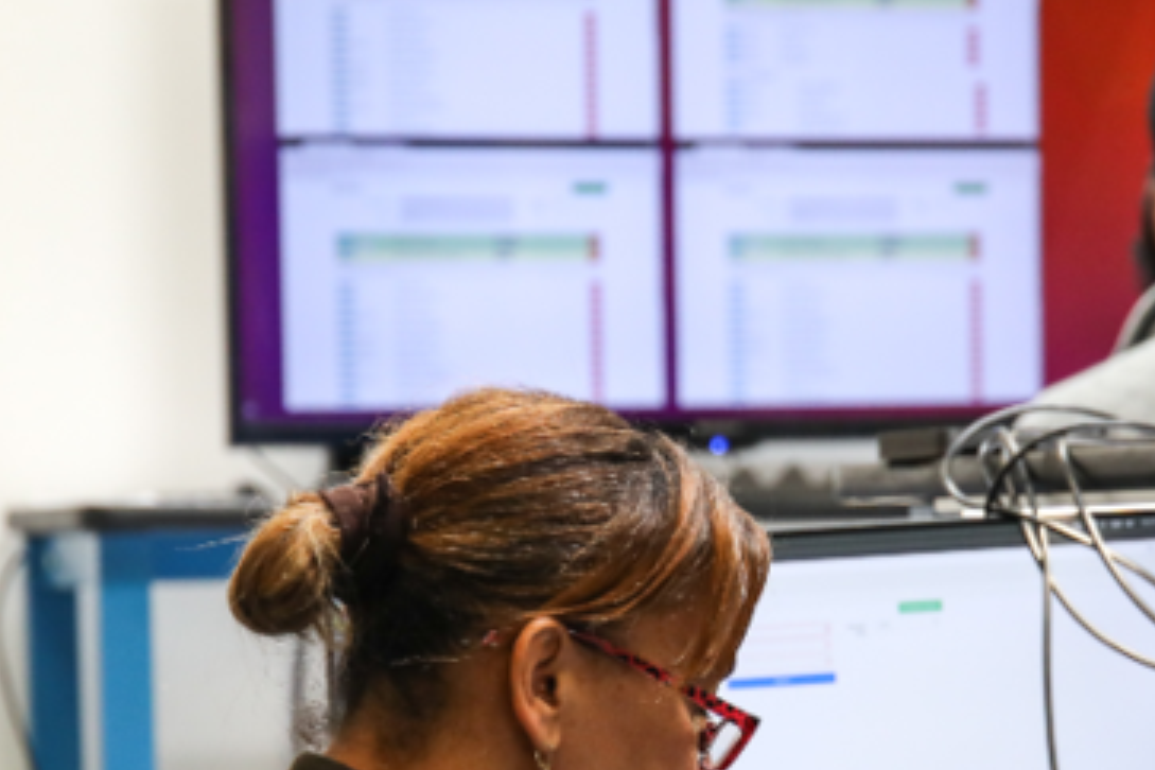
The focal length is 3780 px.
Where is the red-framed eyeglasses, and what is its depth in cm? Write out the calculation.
Position in the image: (711, 711)
Opposite edges: (491, 631), (746, 742)
Span in the image = √((746 − 491)² + (742 − 631)²) = 278 px
True span ≈ 13.1 cm
Distance = focal length × true span / span in the image = 3780 × 13.1 / 278 = 178.1 cm
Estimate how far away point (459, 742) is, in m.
1.72
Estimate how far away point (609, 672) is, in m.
1.73
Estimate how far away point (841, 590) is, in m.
2.09
